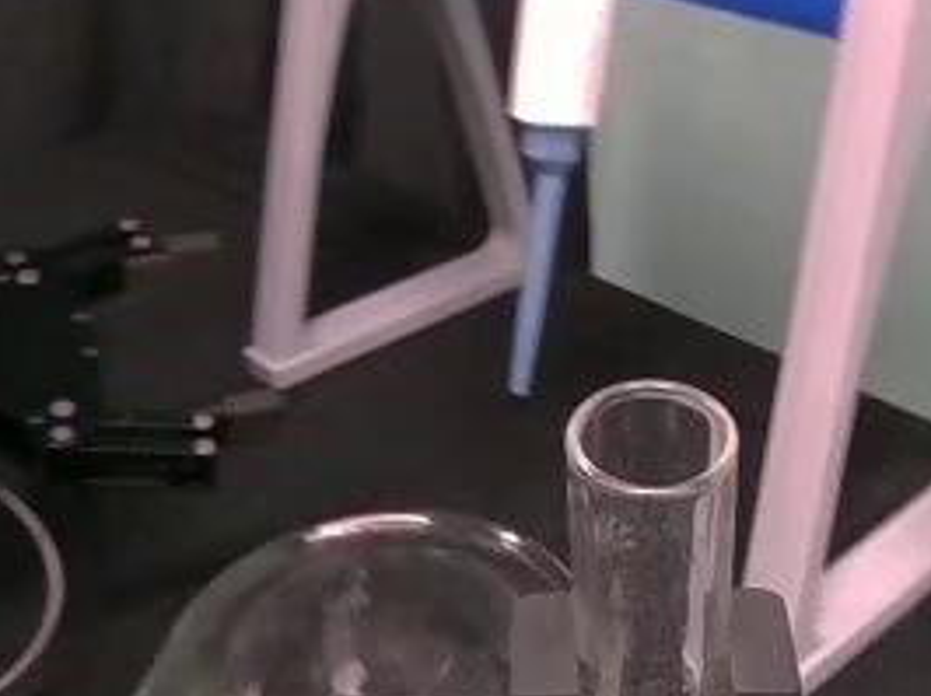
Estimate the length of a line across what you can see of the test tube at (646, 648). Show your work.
True size: about 1.6 cm
Edge pixels: (579, 648), (729, 648)
Size in the image = 729 - 579 = 150 px
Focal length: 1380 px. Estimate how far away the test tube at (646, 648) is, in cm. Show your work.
Depth = focal length * true size / size in the image = 1380 * 1.6 / 150 = 14.7 cm
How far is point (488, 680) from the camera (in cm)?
35.7
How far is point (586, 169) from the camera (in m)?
1.072
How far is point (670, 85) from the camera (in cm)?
106.1
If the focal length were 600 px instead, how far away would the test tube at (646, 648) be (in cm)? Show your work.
Depth = focal length * true size / size in the image = 600 * 1.6 / 150 = 6.4 cm
